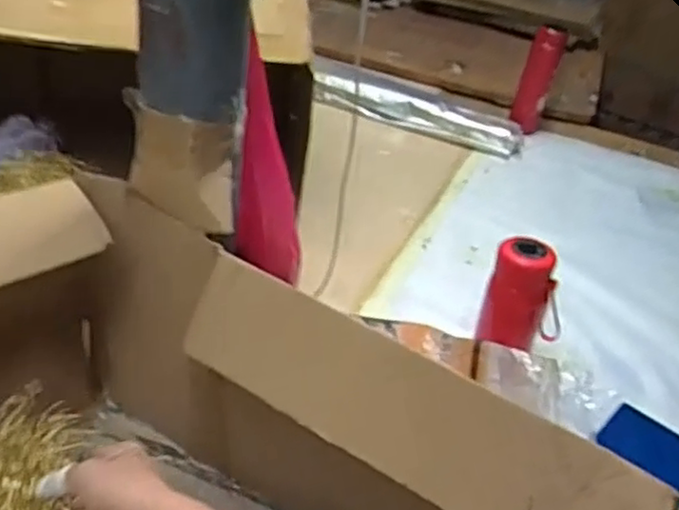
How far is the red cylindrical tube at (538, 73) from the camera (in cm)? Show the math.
Edges: (559, 29), (523, 134)
Actual span ≈ 24.1 cm
Span in pixels = √((559 − 523)² + (134 − 29)²) = 111 px
Focal length ≈ 710 px
Depth = focal length × actual span ÷ span in pixels = 710 × 24.1 ÷ 111 = 154.2 cm
